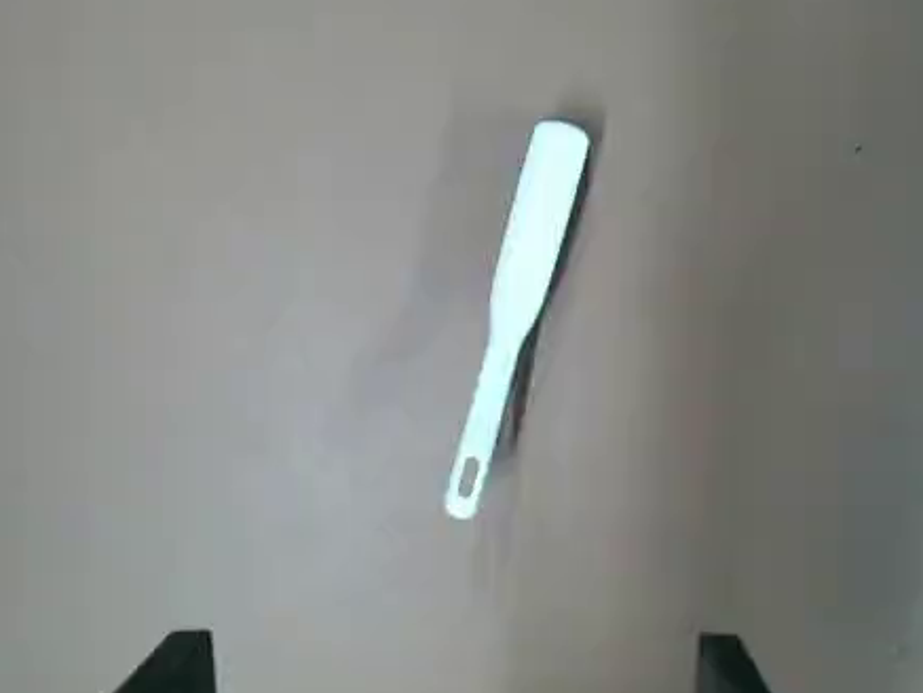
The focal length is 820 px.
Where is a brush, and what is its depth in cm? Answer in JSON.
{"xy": [518, 298], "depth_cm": 57.4}
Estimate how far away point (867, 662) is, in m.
0.648
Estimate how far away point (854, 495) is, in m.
0.628
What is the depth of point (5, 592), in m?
0.659
